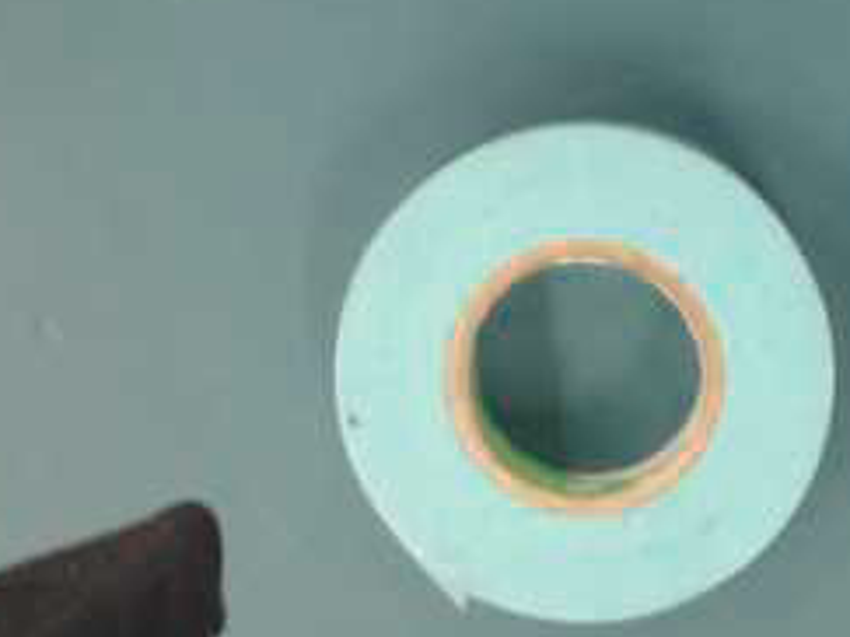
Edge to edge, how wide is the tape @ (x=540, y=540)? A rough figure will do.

5 cm

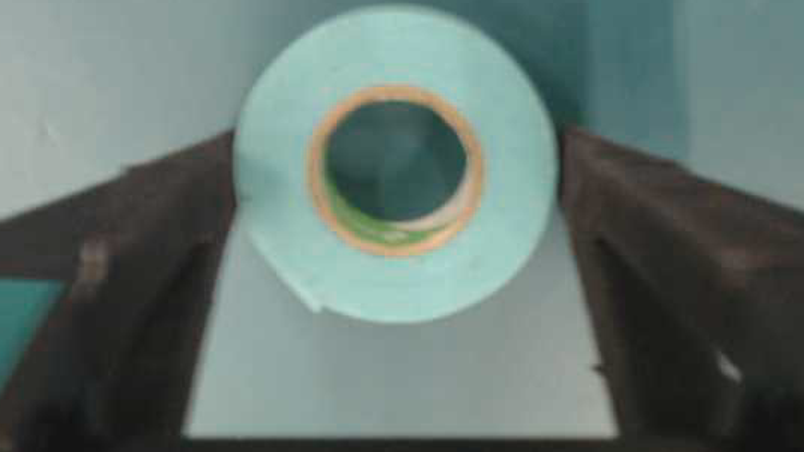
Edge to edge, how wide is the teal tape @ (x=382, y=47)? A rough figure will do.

5 cm

